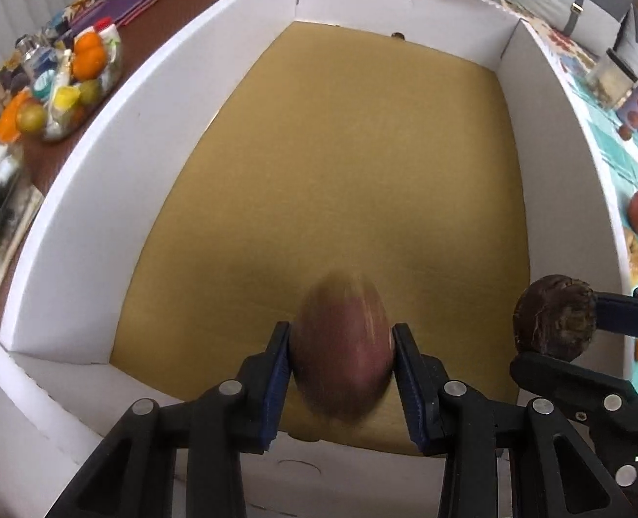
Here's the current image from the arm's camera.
In this image, which is closer: the surface at (474, 167) or the surface at (321, 44)?
A) the surface at (321, 44)
B) the surface at (474, 167)
Answer:
B
Distance, the surface at (170, 277) to the surface at (435, 105)?
A) 79cm
B) 29cm
C) 48cm
Answer:
B
How far does the surface at (550, 439) lie from the point of view of this shot?
A) 7cm
B) 5cm
C) 14cm
D) 10cm
Answer:
B
Measured from the camera, is the surface at (210, 97) farther than the surface at (435, 105)?
A) Yes
B) No
Answer:
B
Depth comparison between the surface at (368, 406) and the surface at (170, 277): which is farther?
A) the surface at (368, 406)
B) the surface at (170, 277)
Answer:
B
What's the straight distance from the surface at (210, 97) over to the surface at (368, 406)?
A) 42cm
B) 71cm
C) 25cm
Answer:
C
